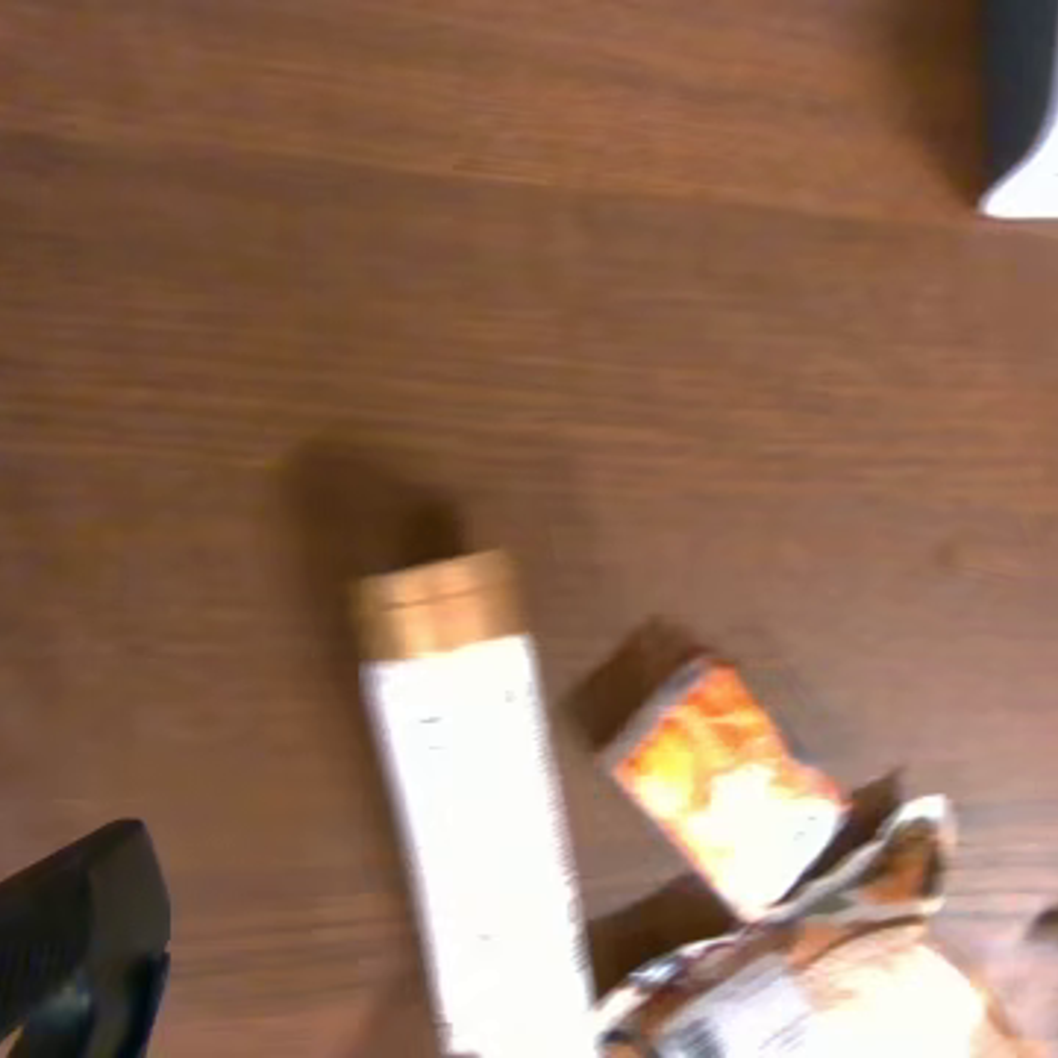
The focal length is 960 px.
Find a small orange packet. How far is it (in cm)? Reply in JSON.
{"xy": [742, 803], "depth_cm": 31.6}
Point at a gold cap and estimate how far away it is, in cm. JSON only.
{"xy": [436, 606], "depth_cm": 27.5}
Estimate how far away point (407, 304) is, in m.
0.32
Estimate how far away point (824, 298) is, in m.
0.35
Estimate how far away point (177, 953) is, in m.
0.30
